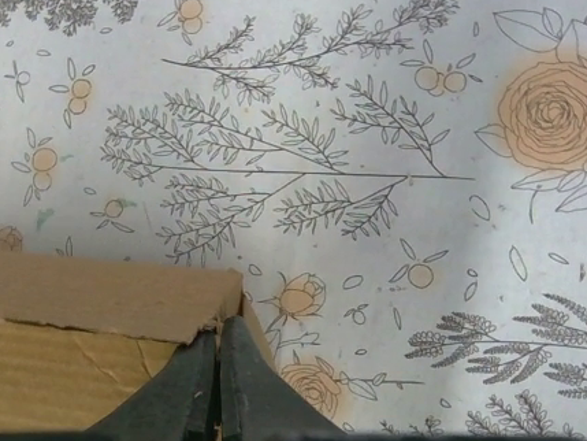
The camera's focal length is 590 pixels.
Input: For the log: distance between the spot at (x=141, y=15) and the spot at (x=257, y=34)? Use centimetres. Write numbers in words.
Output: six centimetres
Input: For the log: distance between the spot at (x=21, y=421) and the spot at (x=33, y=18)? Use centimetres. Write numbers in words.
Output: twenty centimetres
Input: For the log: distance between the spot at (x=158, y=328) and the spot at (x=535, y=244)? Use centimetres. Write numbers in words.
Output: sixteen centimetres
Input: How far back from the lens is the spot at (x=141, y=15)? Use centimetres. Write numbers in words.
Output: twenty-six centimetres
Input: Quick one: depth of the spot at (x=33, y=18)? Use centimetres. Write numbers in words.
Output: twenty-seven centimetres
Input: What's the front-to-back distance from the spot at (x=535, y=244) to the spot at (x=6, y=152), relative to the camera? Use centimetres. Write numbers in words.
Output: four centimetres
